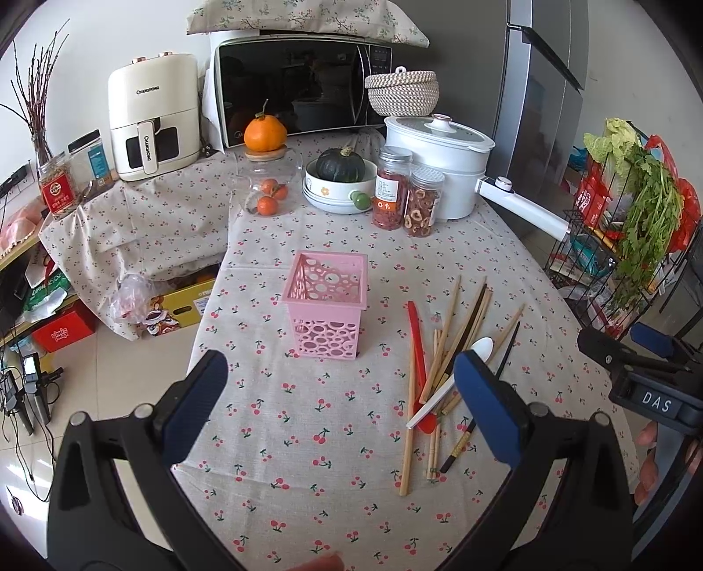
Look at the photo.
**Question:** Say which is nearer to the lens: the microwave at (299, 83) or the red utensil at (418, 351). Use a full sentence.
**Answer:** Between the microwave at (299, 83) and the red utensil at (418, 351), the one closer to the camera is the red utensil.

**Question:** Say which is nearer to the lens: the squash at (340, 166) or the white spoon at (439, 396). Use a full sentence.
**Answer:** Between the squash at (340, 166) and the white spoon at (439, 396), the one closer to the camera is the white spoon.

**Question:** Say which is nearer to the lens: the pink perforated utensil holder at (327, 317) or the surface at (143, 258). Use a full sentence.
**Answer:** Between the pink perforated utensil holder at (327, 317) and the surface at (143, 258), the one closer to the camera is the pink perforated utensil holder at (327, 317).

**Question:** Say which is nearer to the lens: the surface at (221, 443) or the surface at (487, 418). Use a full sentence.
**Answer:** Between the surface at (221, 443) and the surface at (487, 418), the one closer to the camera is the surface at (487, 418).

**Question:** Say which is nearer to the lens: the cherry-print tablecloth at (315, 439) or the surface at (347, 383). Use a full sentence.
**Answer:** Between the cherry-print tablecloth at (315, 439) and the surface at (347, 383), the one closer to the camera is the cherry-print tablecloth at (315, 439).

